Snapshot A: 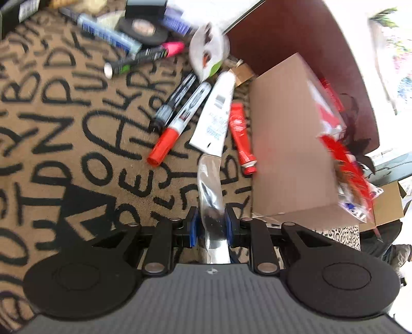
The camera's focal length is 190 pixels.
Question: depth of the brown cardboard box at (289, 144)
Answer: The estimated depth of the brown cardboard box at (289, 144) from the camera is 9.0 inches.

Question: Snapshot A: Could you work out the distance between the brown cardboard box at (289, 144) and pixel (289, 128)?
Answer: The brown cardboard box at (289, 144) and pixel (289, 128) are 0.9 inches apart.

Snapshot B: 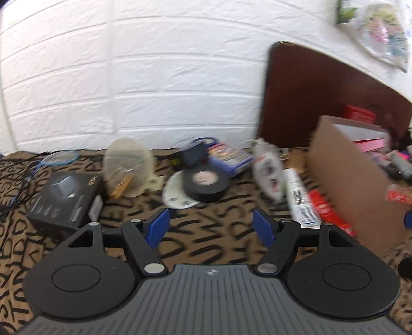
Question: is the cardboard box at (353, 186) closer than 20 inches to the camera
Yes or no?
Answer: Yes

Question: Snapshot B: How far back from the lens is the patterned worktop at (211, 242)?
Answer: The patterned worktop at (211, 242) appears at a camera distance of 7.6 inches.

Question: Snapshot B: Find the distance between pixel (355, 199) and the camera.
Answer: The z-distance from the camera to pixel (355, 199) is 9.4 inches.

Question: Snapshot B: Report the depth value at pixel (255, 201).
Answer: The z-distance from the camera to pixel (255, 201) is 9.8 inches.

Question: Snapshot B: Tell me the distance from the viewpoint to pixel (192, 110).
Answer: The estimated depth of pixel (192, 110) from the camera is 14.1 inches.

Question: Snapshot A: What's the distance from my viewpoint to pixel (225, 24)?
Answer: The depth of pixel (225, 24) is 10.5 inches.

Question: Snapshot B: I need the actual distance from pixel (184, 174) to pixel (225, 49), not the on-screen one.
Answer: The distance separating pixel (184, 174) and pixel (225, 49) is roughly 9.3 inches.

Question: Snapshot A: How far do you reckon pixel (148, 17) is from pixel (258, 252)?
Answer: The distance from pixel (148, 17) to pixel (258, 252) is 9.2 inches.

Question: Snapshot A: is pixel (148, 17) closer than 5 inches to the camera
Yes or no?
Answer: No

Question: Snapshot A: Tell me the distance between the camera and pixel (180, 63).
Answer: The photo places pixel (180, 63) at a depth of 8.2 inches.

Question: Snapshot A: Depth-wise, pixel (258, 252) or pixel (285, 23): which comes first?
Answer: Comparing how far pixel (258, 252) and pixel (285, 23) are from the camera, the nearer is pixel (258, 252).

